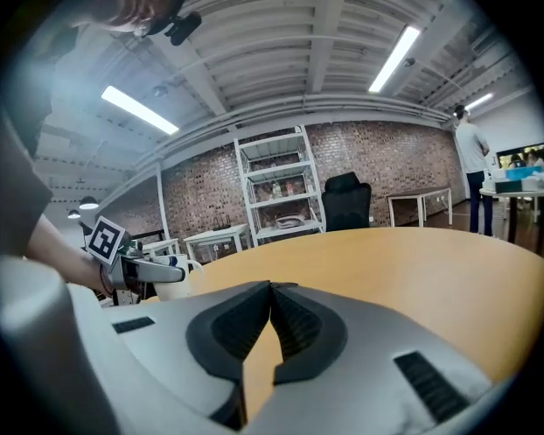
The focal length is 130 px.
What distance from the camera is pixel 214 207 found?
2.460 metres

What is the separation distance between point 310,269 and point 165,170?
142.96 inches

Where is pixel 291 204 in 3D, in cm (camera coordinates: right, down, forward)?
(33.9, -22.6, 225.5)

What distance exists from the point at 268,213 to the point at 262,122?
1.742 meters

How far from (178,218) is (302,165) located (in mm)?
2699

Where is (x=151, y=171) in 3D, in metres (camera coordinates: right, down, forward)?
(-3.028, -1.169, 2.546)

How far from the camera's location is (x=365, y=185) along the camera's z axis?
1048 mm

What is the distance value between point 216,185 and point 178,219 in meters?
1.175

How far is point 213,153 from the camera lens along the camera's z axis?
7.847 ft

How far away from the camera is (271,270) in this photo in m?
0.395

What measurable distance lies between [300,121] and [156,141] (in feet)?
10.151

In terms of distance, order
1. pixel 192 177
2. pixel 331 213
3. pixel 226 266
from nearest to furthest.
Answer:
pixel 226 266
pixel 331 213
pixel 192 177

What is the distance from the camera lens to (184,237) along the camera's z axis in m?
2.573

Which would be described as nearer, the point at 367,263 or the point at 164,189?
the point at 367,263

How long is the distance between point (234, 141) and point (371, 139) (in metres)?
2.556

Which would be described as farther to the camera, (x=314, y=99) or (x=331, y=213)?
(x=314, y=99)

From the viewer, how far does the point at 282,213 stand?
7.471 feet

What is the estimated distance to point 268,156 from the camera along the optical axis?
2.188 metres

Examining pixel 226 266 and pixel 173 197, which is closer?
pixel 226 266

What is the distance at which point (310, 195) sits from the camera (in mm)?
1628

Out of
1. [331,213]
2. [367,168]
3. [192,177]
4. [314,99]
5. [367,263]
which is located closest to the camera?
[367,263]

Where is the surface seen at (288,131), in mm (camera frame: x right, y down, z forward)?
(305, -1599, 2212)

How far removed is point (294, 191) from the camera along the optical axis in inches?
88.31
